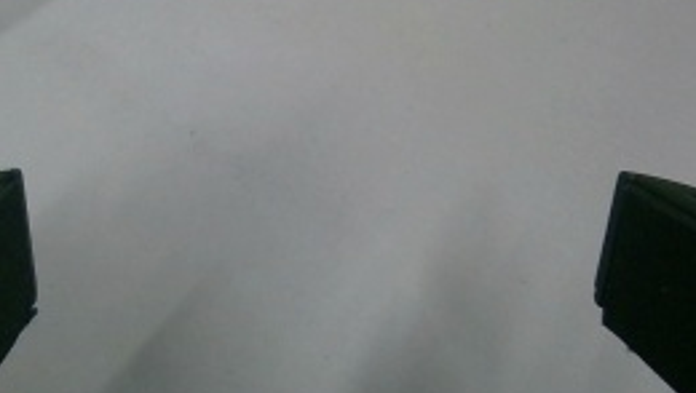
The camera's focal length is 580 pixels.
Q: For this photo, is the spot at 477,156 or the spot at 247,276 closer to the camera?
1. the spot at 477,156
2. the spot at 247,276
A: 2.
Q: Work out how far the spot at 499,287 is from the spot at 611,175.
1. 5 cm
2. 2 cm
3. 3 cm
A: 1.
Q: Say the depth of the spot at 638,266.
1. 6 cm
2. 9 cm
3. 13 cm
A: 2.
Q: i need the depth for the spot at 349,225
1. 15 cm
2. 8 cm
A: 1.
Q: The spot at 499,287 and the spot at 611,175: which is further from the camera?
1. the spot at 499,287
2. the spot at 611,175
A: 2.
